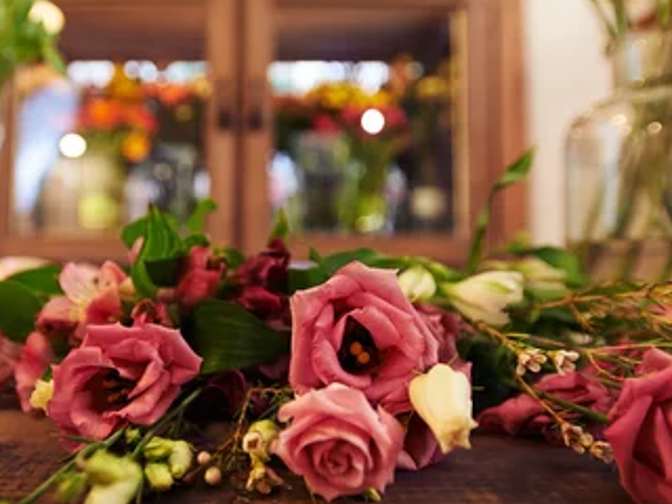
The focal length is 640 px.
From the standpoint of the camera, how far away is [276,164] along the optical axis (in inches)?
62.6

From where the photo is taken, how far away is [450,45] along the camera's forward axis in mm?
1681

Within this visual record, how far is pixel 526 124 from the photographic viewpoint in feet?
5.39

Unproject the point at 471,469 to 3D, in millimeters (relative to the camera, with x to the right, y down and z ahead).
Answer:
(61, 100, 304)

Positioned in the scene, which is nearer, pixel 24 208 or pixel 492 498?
pixel 492 498

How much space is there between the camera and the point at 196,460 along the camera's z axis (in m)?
0.27

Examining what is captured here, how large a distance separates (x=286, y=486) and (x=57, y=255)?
1.38 metres

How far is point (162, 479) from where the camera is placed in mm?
235

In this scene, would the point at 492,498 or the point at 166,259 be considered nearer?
the point at 492,498

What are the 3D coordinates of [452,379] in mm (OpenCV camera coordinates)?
(43, 48, 247)

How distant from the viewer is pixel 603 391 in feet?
1.10

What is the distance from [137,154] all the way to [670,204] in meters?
1.27

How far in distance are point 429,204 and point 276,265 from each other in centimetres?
137

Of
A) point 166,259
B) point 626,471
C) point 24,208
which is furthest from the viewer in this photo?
point 24,208

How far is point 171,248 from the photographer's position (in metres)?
0.35

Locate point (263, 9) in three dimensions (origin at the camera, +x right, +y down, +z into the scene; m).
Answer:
(-0.18, -0.59, 1.53)

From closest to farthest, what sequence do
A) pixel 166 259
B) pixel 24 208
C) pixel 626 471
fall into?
pixel 626 471
pixel 166 259
pixel 24 208

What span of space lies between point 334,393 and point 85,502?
0.10 meters

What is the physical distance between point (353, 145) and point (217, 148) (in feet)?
1.19

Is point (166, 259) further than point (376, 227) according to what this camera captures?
No

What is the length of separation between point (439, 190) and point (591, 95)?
44cm

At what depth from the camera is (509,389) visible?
0.44m

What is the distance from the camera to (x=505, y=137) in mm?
1645
